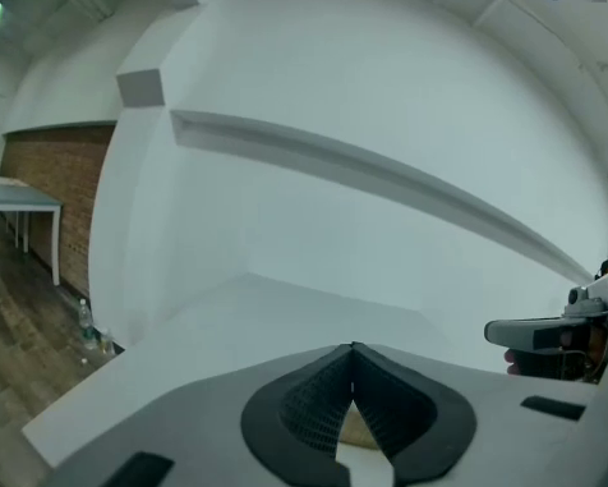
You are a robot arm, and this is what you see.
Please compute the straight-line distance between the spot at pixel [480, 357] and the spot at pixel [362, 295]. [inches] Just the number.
46.2

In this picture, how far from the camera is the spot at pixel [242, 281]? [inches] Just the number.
34.1

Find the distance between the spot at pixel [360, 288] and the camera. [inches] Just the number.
39.0

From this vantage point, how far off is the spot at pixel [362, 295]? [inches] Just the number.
39.1

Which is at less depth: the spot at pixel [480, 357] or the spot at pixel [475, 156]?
spot at pixel [475, 156]

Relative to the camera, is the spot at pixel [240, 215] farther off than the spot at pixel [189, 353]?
yes

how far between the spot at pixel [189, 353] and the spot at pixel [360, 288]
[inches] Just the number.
32.9

